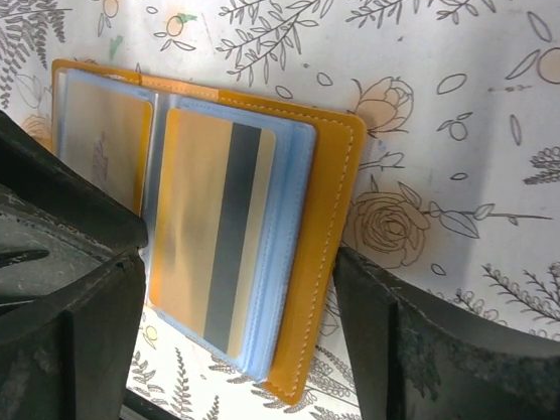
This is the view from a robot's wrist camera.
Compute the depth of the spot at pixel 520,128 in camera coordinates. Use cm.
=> 13 cm.
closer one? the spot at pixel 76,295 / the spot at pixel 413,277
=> The spot at pixel 76,295.
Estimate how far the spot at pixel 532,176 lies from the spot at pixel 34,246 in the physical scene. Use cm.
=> 15 cm.
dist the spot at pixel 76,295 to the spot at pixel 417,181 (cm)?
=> 10 cm.
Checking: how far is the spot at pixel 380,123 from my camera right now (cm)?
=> 14 cm.
